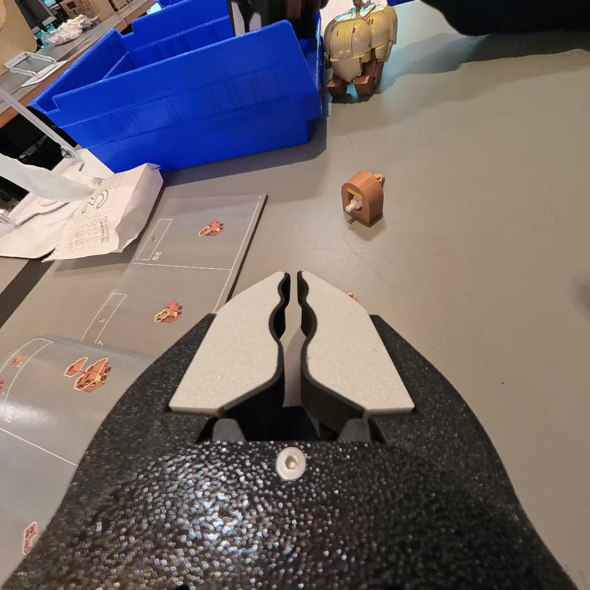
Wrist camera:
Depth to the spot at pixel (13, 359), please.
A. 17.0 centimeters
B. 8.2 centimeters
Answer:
A
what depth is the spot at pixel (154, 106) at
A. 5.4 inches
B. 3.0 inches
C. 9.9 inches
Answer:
C
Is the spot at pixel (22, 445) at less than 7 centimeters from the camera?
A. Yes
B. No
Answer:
B
